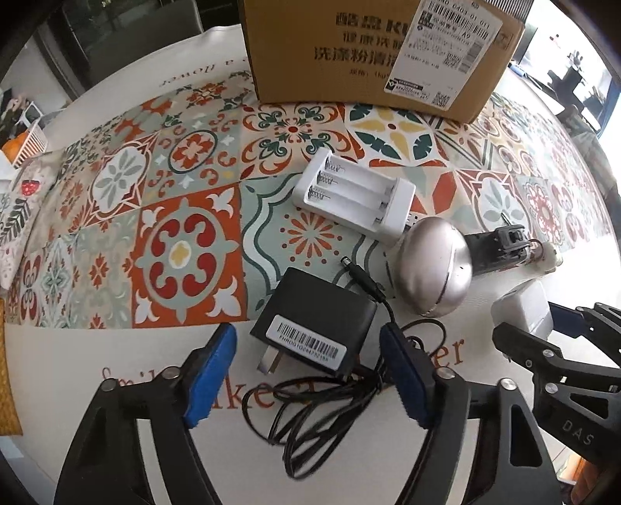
Is pixel 400,238 located more distant from the camera compared to pixel 213,107? Write 1 for yes and 0 for no. 0
From this vantage point, how far off is pixel 285,296? Approx. 4.7 inches
camera distance: pixel 152,120 less than pixel 310,284? Write 1 for yes and 0 for no. 0
Pixel 110,203 — depth? Approx. 6.6 inches
distance from camera to pixel 144,167? Approx. 7.0 inches
